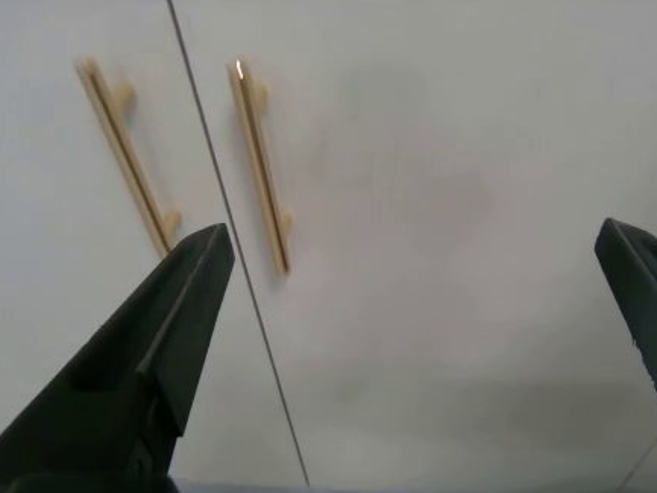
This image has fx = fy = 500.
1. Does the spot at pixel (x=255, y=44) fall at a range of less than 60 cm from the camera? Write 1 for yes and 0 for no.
1
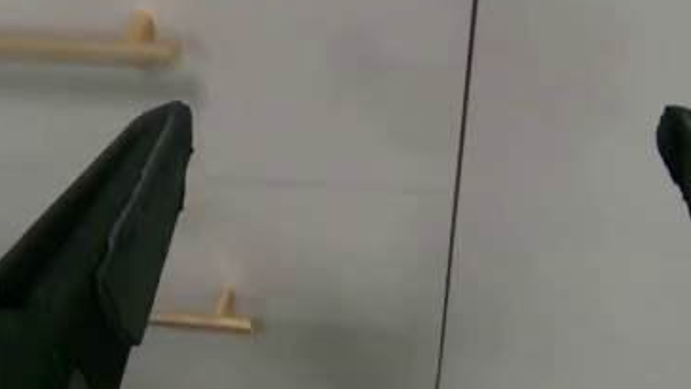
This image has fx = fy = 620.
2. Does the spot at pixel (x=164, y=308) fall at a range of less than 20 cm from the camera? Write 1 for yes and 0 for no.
0
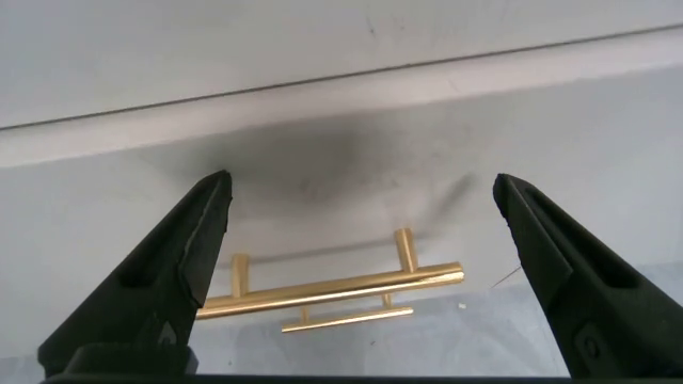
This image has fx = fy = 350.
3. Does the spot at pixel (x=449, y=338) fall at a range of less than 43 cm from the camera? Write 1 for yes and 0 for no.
0
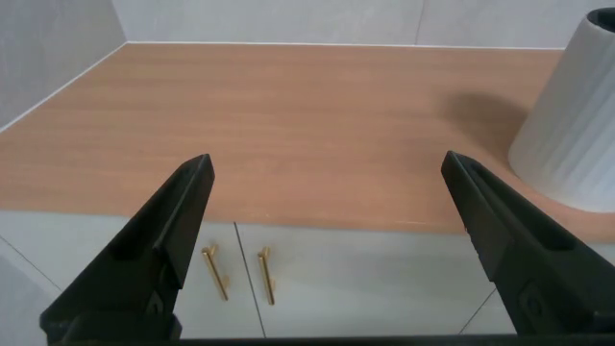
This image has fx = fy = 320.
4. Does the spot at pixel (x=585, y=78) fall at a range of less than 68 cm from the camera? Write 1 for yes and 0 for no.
1
